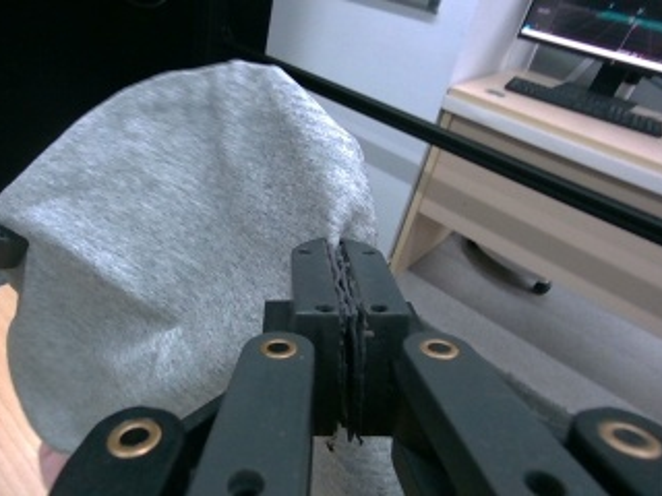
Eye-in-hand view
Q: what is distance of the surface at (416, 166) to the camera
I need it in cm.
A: 146.4 centimeters
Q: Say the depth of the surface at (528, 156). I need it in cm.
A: 124.5 centimeters
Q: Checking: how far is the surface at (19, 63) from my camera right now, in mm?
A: 1076 millimeters
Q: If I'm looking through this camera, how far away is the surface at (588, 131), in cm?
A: 120.6 centimeters
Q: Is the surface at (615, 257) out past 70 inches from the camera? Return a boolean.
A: false
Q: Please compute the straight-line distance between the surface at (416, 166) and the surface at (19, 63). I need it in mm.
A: 1151 millimeters
